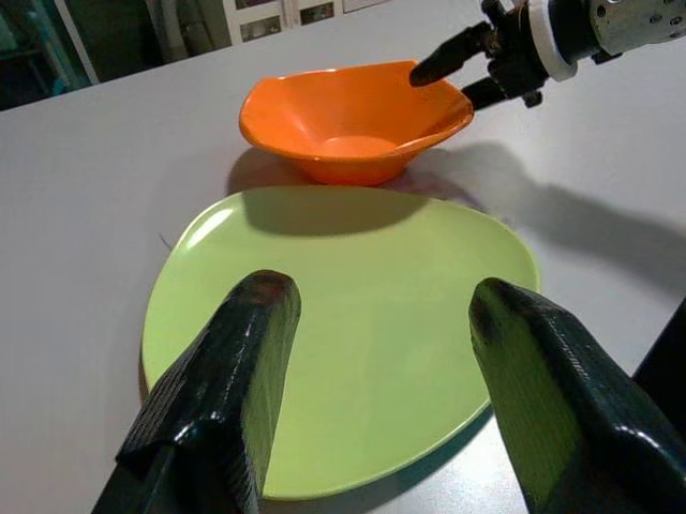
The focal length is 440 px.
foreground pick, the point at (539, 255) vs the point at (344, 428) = the point at (344, 428)
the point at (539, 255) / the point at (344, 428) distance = 171 mm
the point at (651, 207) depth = 302 mm
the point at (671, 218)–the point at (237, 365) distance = 331 mm
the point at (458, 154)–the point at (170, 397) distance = 348 mm
